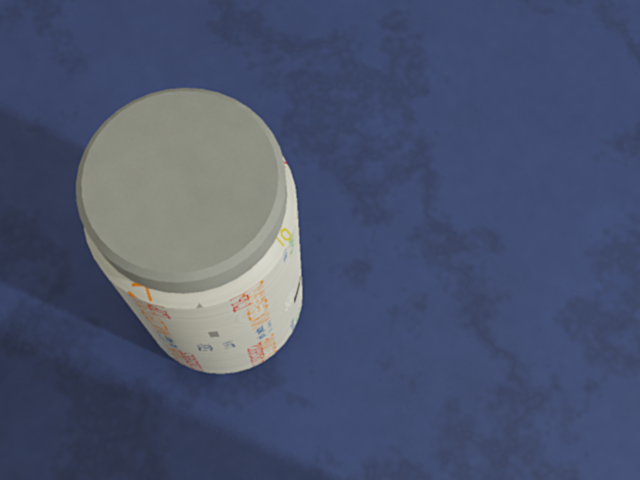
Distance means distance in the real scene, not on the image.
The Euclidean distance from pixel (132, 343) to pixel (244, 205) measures 135 mm.
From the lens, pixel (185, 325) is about 276 mm away.
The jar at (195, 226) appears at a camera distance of 244 mm.
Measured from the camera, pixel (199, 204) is 246 mm away.
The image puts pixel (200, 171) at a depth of 249 mm.
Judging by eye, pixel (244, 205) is 246 mm from the camera.
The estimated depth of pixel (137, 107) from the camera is 255 mm.
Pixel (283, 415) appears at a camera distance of 350 mm.
